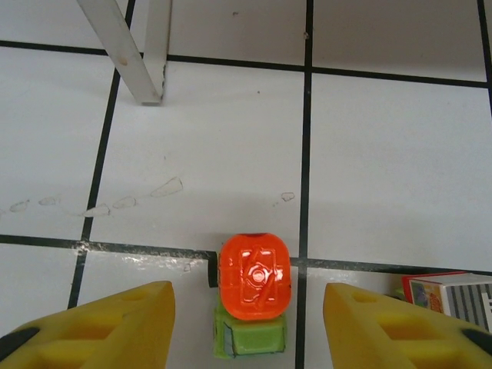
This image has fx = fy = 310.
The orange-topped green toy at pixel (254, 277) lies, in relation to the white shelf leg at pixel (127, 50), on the right side of it in the image.
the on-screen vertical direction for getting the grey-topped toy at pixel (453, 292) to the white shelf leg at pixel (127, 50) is up
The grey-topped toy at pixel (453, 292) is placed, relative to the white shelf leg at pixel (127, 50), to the right in this shot.
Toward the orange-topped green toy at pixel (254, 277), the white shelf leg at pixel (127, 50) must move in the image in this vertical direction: down.
